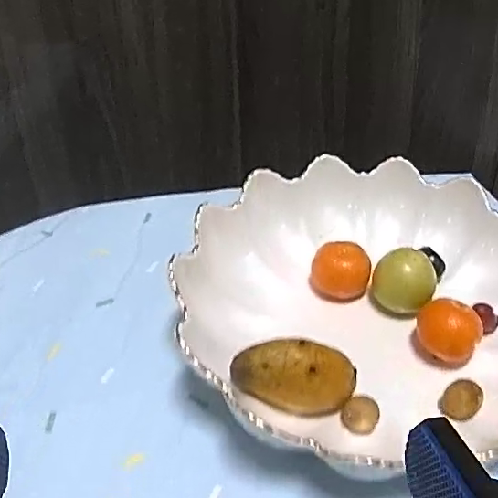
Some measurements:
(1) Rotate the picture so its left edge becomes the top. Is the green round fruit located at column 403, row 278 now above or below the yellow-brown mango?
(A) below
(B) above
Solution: A
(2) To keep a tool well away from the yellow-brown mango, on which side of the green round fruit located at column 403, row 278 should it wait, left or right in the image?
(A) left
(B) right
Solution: B
